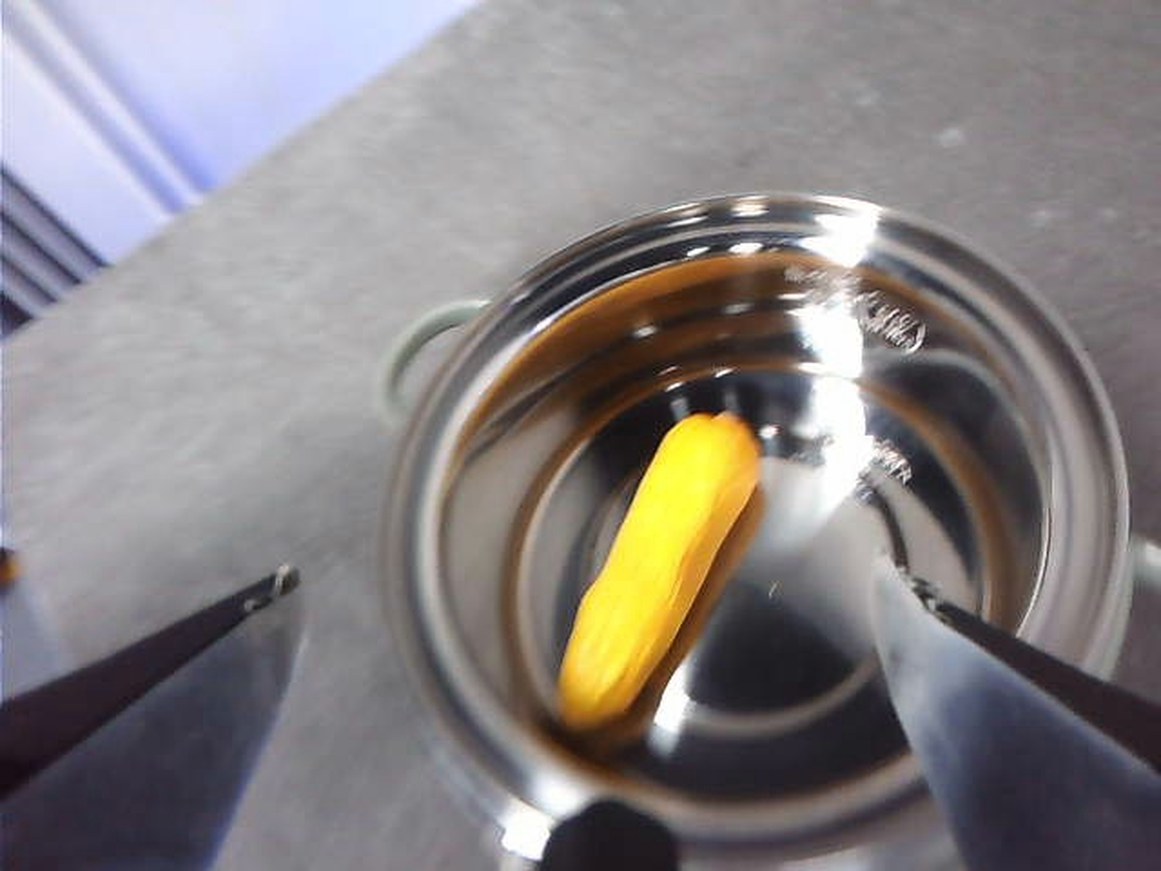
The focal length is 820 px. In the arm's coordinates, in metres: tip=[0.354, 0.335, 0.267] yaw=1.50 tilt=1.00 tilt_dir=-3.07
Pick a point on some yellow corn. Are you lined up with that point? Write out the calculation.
Yellow corn: at (655, 565)
Spot straight below the gripper: (691, 786)
Error right in the image ~ -0.010 m
Error up in the image ~ 0.080 m
Image right, in the arm's axes = (cos(yaw), sin(yaw)) = (cos(1.50), sin(1.50)) = (0.071, 0.997)
Image up, in the arm's axes = (-sin(yaw), cos(yaw)) = (-0.997, 0.071)
Move = error right * image right + error up * image up = -0.010 * (0.071, 0.997) + 0.080 * (-0.997, 0.071) = (-0.080, -0.004) m
New position = tip + move = (0.354, 0.335) + (-0.080, -0.004) = (0.274, 0.331) m
Length of the move = sqrt((-0.080)**2 + (-0.004)**2) = 0.080 m
Lined up (within 0.02 m)? 0.080 >= 0.02, so no
